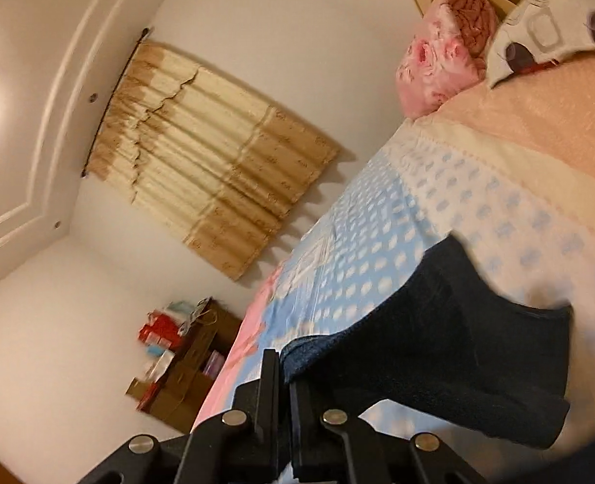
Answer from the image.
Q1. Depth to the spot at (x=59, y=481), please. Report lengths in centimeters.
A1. 107

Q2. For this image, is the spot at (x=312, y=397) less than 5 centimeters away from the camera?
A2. no

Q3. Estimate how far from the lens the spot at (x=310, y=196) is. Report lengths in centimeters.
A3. 232

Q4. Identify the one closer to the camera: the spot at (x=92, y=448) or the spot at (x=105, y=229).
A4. spot at (x=92, y=448)

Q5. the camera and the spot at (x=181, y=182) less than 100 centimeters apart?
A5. no

